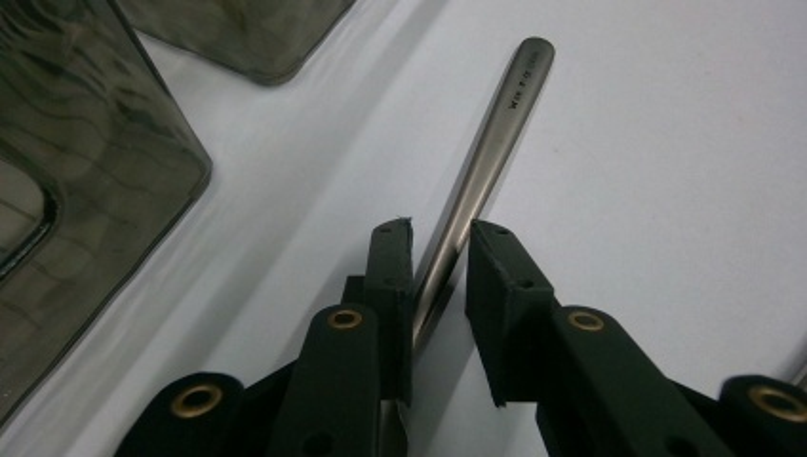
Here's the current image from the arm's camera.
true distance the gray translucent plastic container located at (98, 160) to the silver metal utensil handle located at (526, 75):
13 centimetres.
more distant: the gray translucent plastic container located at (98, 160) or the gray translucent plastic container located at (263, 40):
The gray translucent plastic container located at (263, 40).
